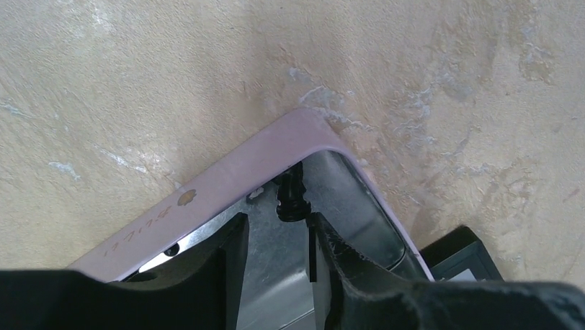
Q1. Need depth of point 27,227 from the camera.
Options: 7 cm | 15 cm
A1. 15 cm

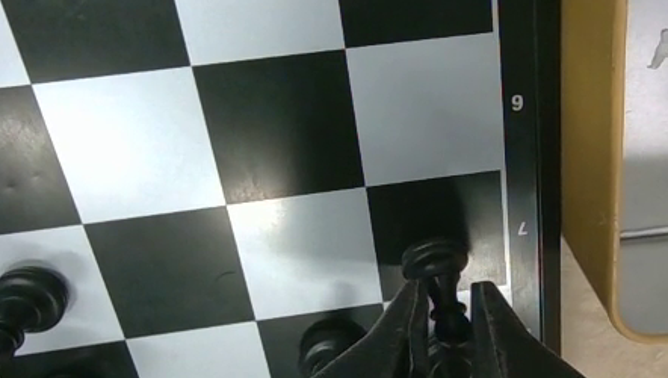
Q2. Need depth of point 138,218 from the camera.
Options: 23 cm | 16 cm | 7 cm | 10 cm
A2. 16 cm

